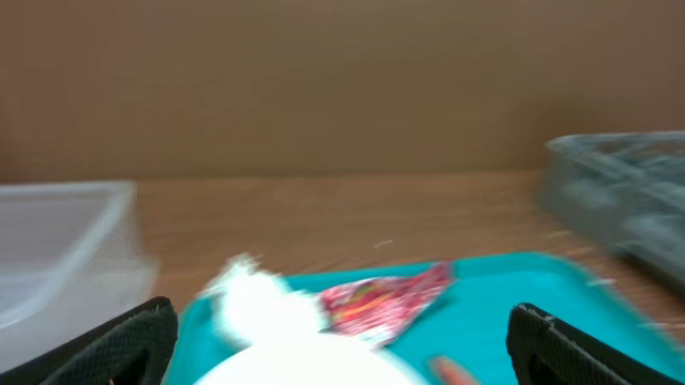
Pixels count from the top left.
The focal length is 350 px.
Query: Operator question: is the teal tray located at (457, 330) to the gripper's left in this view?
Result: no
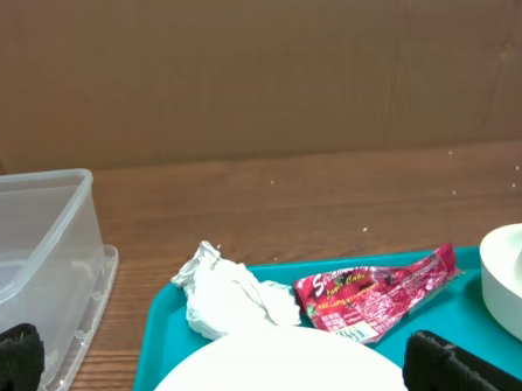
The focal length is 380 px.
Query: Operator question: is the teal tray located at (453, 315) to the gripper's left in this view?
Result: no
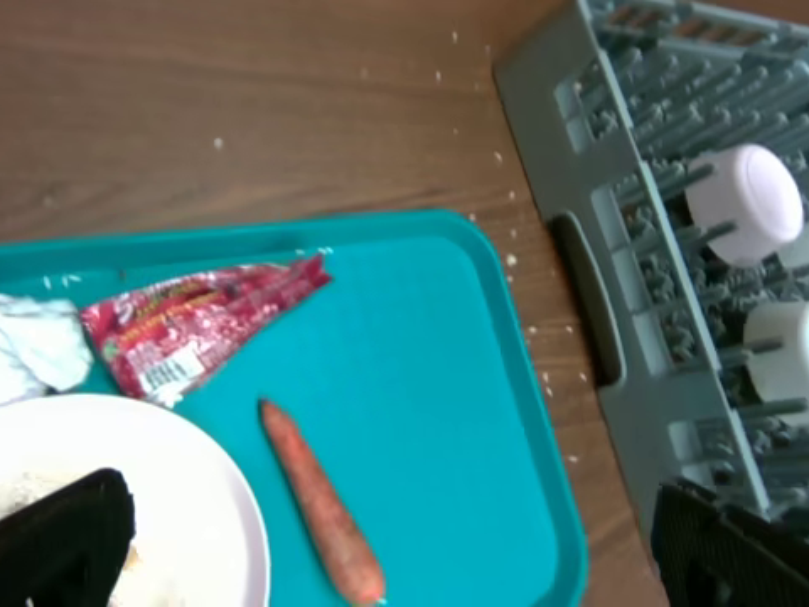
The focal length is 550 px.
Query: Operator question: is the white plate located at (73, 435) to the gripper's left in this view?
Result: yes
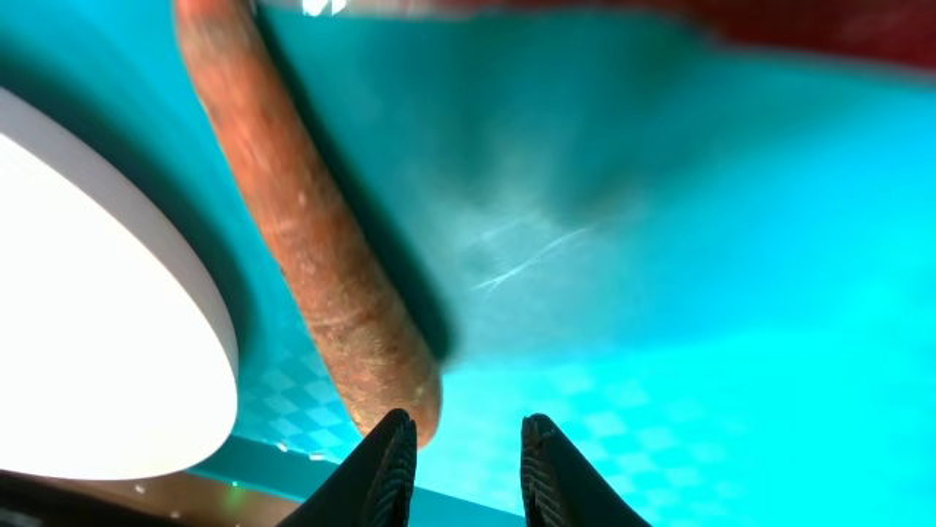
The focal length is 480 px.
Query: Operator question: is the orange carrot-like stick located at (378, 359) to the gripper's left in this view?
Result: yes
